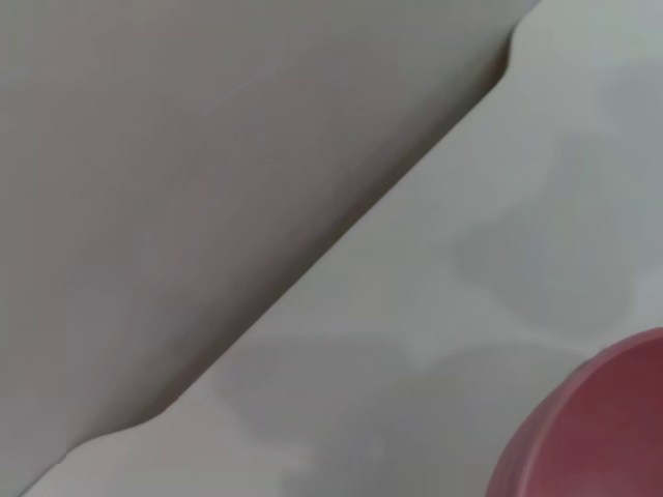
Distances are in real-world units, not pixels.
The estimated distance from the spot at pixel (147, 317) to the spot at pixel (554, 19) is 13.6 in.
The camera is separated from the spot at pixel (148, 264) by 12.5 in.
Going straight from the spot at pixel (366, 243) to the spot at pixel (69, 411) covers 7.5 in.
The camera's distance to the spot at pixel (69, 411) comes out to 13.3 in.
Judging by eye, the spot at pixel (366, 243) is 15.2 in from the camera.
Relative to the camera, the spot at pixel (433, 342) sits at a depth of 13.6 in.
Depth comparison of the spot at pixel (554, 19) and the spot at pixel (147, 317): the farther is the spot at pixel (554, 19).
